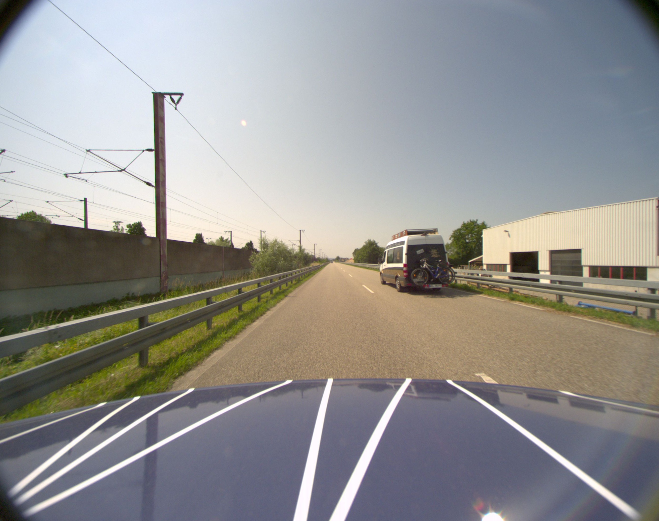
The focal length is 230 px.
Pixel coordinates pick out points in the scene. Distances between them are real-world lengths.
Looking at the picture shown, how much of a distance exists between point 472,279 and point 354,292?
580cm

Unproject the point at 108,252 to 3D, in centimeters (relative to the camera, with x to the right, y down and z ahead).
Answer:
(-979, -48, 1021)

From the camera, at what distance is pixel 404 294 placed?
409 inches

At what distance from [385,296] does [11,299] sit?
41.5ft

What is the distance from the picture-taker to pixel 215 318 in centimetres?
534

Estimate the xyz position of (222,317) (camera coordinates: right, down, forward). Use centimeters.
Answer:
(-267, 135, 571)

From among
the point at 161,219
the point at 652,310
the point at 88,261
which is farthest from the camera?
the point at 161,219

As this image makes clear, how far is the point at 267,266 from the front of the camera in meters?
22.2

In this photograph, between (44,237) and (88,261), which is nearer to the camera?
(44,237)

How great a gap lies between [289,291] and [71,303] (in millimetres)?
8416

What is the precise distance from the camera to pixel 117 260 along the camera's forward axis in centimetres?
1067

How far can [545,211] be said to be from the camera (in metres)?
30.2

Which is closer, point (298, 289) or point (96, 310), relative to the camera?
point (96, 310)

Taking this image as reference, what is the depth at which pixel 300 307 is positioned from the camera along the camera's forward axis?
861 centimetres

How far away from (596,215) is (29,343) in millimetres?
39874

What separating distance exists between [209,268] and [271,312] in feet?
43.2

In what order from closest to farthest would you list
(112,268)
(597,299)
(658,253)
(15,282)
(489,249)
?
(597,299) → (15,282) → (112,268) → (658,253) → (489,249)

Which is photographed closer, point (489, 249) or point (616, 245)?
point (616, 245)

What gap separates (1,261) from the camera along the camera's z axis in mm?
6925

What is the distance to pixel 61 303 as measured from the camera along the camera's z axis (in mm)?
8414

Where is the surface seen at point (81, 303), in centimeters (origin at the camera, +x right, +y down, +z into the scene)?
(-978, 158, 907)

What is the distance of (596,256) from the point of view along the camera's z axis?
2393 centimetres

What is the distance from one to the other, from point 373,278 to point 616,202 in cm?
2503
